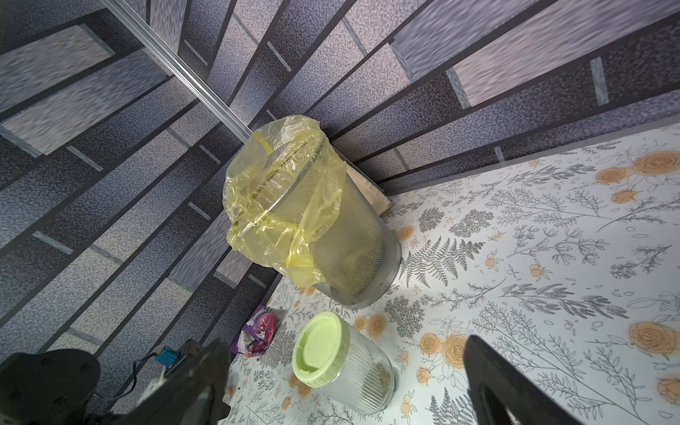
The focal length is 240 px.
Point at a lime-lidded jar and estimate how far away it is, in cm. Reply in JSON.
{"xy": [344, 364], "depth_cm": 27.6}
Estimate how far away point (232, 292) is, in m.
0.745
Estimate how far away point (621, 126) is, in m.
0.374
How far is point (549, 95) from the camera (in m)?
0.389
